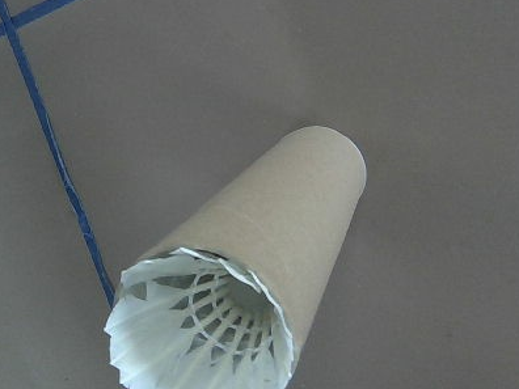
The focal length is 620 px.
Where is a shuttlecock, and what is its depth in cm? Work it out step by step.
Location: (198, 375)
Edges: (158, 244), (318, 304)
Apparent span = √((318 - 158)² + (304 - 244)²) = 171 px
True span ≈ 6.2 cm
Distance = focal length × true span / apparent span = 620 × 6.2 / 171 = 22.5 cm
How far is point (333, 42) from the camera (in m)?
0.39
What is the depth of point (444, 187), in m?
0.39
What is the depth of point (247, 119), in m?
0.43
